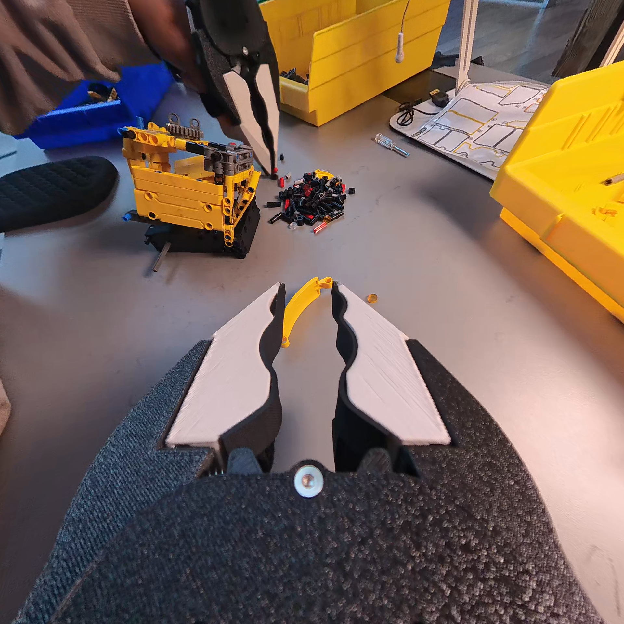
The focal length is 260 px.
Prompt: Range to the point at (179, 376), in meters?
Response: The point at (179, 376) appears at a camera distance of 0.080 m.

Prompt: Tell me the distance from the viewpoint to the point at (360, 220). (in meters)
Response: In camera coordinates, the point at (360, 220) has a depth of 0.277 m.

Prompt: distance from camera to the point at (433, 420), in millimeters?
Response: The camera is separated from the point at (433, 420) by 67 mm.

